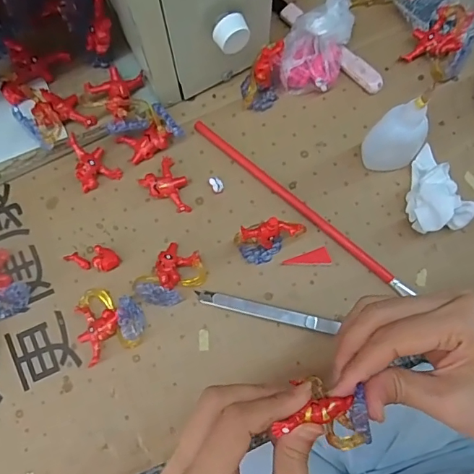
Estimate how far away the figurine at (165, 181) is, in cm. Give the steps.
Edge pixels: (152, 173), (187, 212)
Actual size across the view ≈ 4.5 cm
Apparent size = √((187 - 152)² + (212 - 173)²) = 52 px
Focal length ≈ 450 px
Distance = focal length × actual size / apparent size = 450 × 4.5 / 52 = 38.9 cm
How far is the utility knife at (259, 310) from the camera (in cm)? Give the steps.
Edge pixels: (197, 295), (338, 329)
Actual size across the view ≈ 11.7 cm
Apparent size = √((338 - 197)² + (329 - 295)²) = 145 px
Distance = focal length × actual size / apparent size = 450 × 11.7 / 145 = 36.3 cm
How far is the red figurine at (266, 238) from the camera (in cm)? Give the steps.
Edge pixels: (238, 248), (305, 227)
Actual size across the view ≈ 5.5 cm
Apparent size = √((305 - 238)² + (248 - 227)²) = 70 px
Distance = focal length × actual size / apparent size = 450 × 5.5 / 70 = 35.4 cm
